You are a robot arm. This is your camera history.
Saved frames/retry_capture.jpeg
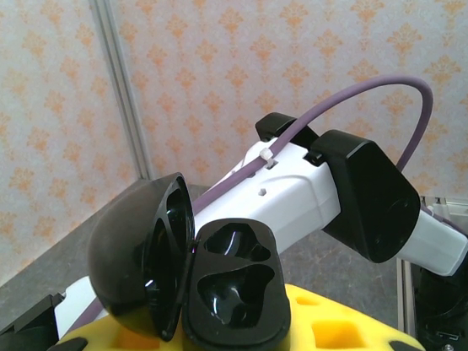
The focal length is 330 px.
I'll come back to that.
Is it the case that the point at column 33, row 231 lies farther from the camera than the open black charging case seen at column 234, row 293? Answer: Yes
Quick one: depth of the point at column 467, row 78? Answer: 62.3 cm
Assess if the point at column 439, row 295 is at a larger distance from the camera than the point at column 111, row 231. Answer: Yes
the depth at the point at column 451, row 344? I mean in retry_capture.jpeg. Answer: 43.9 cm
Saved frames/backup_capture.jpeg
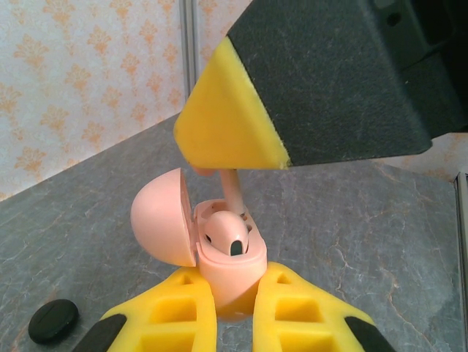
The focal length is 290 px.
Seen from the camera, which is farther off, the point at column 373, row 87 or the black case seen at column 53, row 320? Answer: The black case seen at column 53, row 320
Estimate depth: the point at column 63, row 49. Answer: 55.0 cm
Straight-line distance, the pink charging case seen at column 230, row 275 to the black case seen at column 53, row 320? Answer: 34.3 cm
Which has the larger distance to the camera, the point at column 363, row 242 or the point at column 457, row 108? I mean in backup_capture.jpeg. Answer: The point at column 363, row 242
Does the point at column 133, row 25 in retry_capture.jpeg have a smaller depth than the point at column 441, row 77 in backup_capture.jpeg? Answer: No
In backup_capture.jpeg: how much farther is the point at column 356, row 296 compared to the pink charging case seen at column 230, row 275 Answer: 30.0 cm
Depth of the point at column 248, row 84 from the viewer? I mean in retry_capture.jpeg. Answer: 79.1 cm
